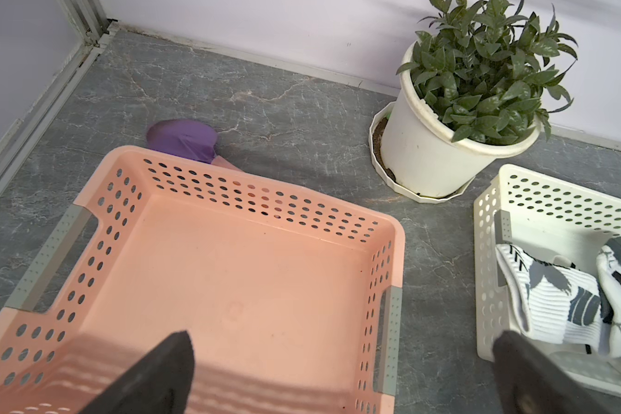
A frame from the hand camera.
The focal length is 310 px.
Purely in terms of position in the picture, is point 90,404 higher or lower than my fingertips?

lower

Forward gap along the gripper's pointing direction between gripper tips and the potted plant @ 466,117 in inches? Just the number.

9.4

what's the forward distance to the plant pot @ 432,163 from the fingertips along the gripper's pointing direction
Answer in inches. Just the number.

10.6

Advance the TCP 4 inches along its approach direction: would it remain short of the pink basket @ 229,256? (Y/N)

Y

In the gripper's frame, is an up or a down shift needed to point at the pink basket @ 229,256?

down

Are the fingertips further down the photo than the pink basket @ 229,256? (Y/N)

Y

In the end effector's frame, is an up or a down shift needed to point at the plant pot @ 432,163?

down

